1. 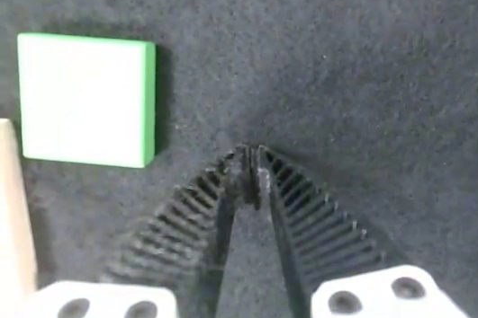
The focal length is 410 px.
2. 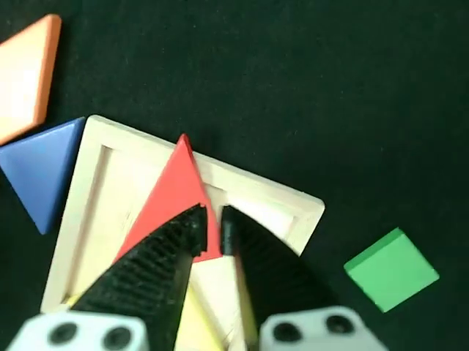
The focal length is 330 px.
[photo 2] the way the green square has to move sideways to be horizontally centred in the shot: left.
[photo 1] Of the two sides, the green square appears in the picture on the left.
